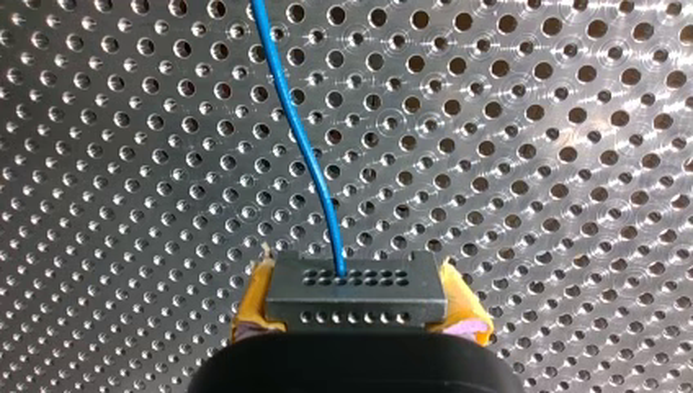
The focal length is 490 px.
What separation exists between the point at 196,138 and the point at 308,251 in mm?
91

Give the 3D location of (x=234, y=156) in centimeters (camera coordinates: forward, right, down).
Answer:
(27.8, -6.4, -3.0)

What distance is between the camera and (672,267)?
26.9 cm

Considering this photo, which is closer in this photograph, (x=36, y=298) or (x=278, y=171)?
(x=278, y=171)

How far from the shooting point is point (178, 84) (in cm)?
26.4

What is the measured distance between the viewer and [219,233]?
30.1 centimetres

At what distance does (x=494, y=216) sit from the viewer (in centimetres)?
27.1

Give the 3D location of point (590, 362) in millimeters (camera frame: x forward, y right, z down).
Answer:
(302, 148, 93)

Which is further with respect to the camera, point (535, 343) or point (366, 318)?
point (535, 343)

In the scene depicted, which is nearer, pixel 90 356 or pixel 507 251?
pixel 507 251

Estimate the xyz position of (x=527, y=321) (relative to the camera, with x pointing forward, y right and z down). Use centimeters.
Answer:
(29.6, 10.7, 6.7)

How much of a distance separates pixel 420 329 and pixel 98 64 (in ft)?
0.794

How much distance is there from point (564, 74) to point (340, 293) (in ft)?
0.592

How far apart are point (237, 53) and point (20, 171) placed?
162 mm

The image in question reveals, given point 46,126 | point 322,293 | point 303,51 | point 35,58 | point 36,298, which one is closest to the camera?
point 322,293

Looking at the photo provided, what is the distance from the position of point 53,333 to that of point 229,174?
198mm

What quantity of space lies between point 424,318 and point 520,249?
0.181 m

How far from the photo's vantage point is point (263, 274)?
13.2cm

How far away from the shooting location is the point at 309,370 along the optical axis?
0.076 m

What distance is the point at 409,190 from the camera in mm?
271

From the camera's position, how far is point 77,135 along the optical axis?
0.946 ft

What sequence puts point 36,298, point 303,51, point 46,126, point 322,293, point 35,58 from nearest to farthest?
point 322,293 < point 303,51 < point 35,58 < point 46,126 < point 36,298

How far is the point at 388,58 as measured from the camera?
24.3 cm
